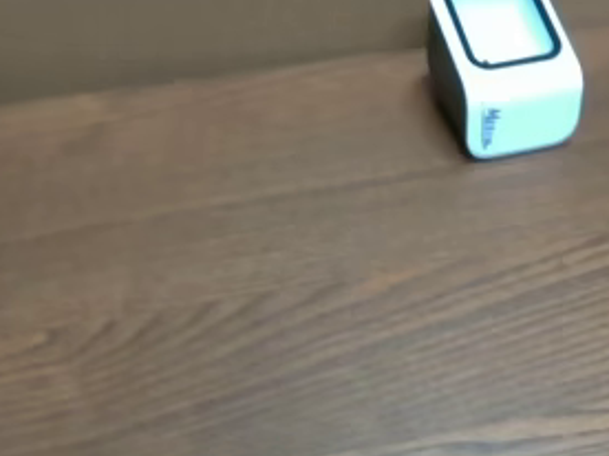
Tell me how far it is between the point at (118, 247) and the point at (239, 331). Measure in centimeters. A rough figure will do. I'd say 11cm.
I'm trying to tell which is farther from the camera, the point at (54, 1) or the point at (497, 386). Looks like the point at (54, 1).
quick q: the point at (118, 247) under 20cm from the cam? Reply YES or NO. NO
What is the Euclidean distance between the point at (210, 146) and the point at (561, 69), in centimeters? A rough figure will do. Somewhere around 26cm.
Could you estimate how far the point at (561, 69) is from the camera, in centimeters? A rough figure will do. It's about 50cm away.
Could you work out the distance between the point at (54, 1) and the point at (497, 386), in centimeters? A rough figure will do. Estimated: 44cm.
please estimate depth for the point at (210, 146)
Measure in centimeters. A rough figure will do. Estimated at 56cm.
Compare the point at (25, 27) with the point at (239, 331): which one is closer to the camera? The point at (239, 331) is the nearer one.
